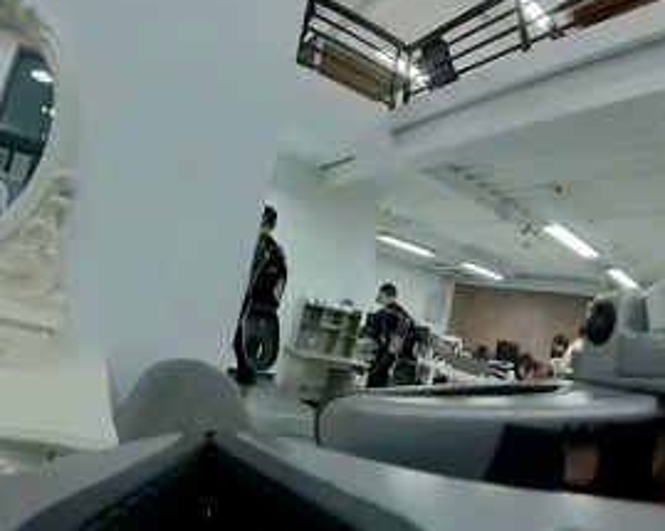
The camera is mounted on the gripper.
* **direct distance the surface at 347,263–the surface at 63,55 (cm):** 402.7
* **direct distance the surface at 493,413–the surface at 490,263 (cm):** 607.4
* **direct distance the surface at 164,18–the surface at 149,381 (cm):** 98.5
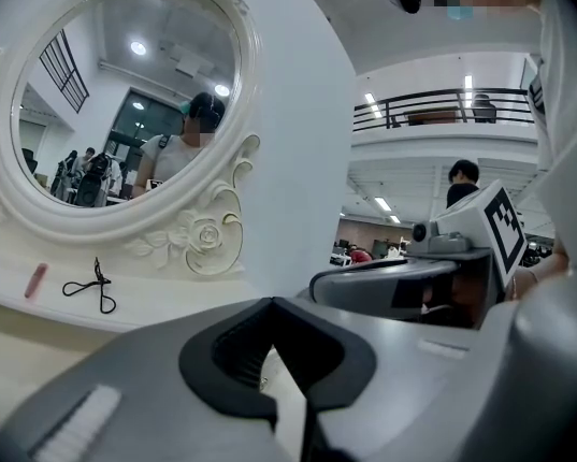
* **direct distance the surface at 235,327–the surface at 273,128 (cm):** 44.8
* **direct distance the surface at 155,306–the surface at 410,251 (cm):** 31.5
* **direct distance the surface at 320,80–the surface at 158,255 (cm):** 76.5
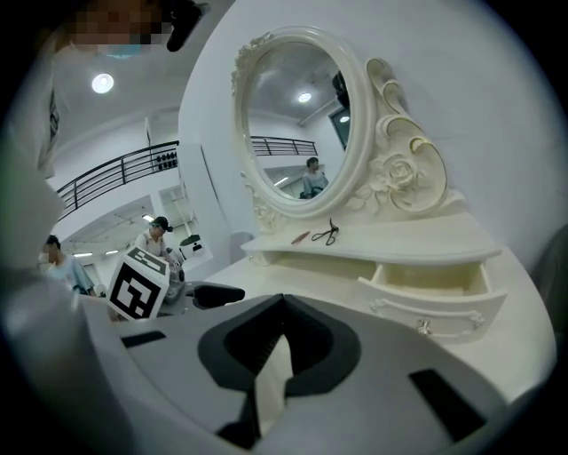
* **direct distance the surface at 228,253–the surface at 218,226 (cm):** 27.4
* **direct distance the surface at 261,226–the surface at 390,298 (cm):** 55.7
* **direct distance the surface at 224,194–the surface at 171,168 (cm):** 301.3
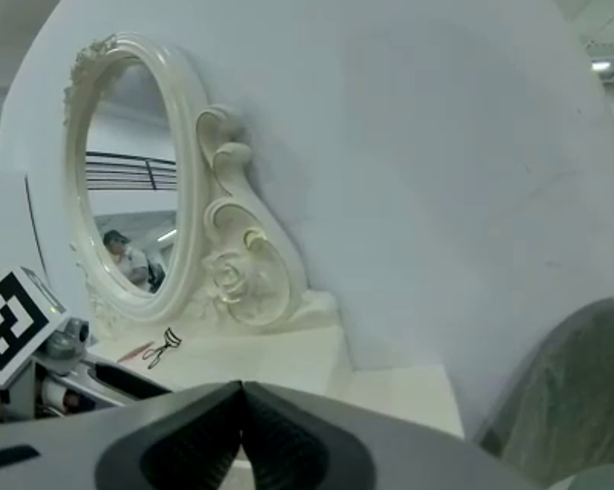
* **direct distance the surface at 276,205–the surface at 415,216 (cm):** 17.6
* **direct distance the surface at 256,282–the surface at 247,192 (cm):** 12.2
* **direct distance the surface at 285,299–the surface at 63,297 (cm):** 114.5
